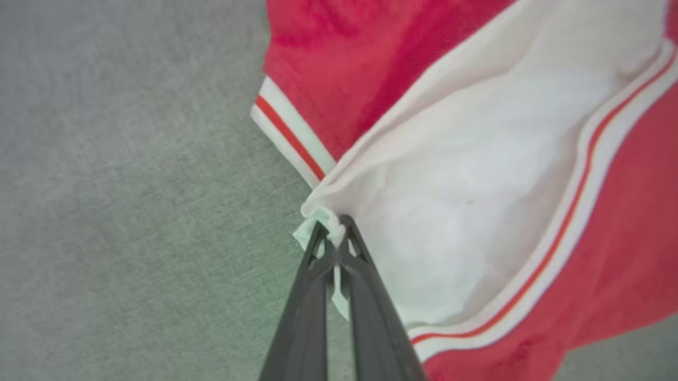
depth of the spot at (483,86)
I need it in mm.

99 millimeters

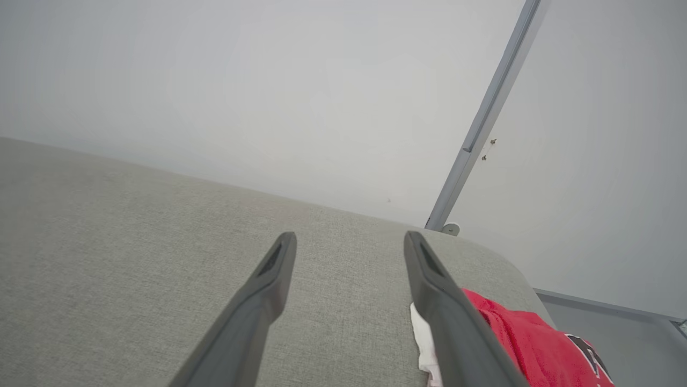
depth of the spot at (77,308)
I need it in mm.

213 millimeters

